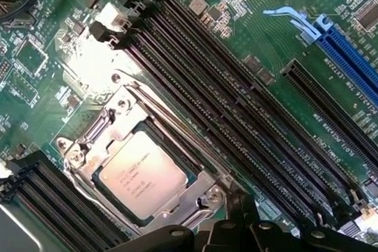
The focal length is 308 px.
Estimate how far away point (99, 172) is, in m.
0.176
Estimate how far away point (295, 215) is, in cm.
15.9
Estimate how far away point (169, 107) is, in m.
0.161
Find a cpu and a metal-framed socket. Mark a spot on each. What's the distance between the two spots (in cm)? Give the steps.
Cpu: pixel (142, 173), depth ≈ 16.8 cm
Metal-framed socket: pixel (100, 134), depth ≈ 16.9 cm
Difference in the image plane ≈ 3.2 cm
Depth difference = 16.9 - 16.8 = 0.1 cm
Total distance = √(difference in the image plane² + depth difference²) = √(3.2² + 0.1²) = 3.2 cm
